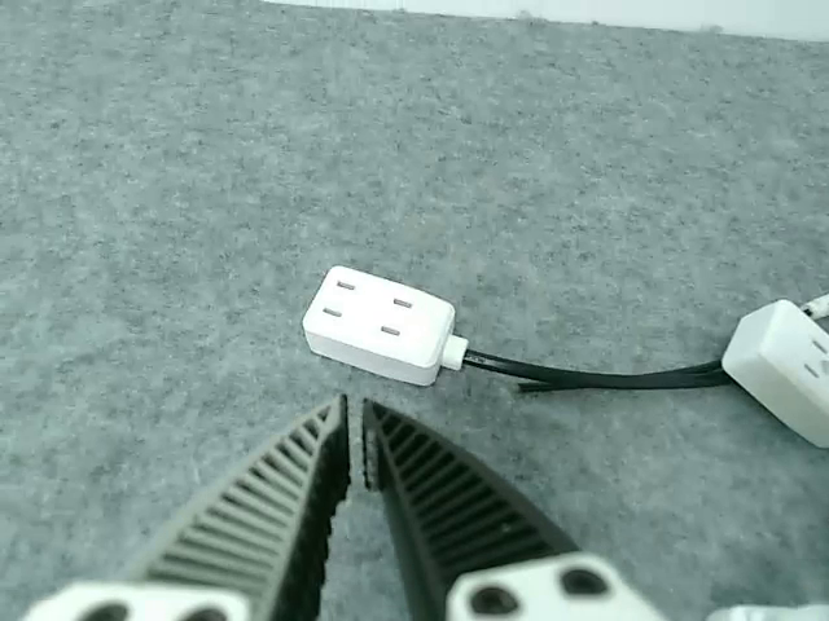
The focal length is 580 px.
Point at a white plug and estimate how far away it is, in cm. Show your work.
Position in the image: (381, 326)
Edges: (311, 303), (464, 354)
Apparent span = sqrt((464 - 311)**2 + (354 - 303)**2) = 161 px
True span ~ 5.7 cm
Depth = focal length * true span / apparent span = 580 * 5.7 / 161 = 20.5 cm
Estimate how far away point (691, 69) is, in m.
0.35
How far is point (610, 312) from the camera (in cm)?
24.0
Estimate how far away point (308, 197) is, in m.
0.26
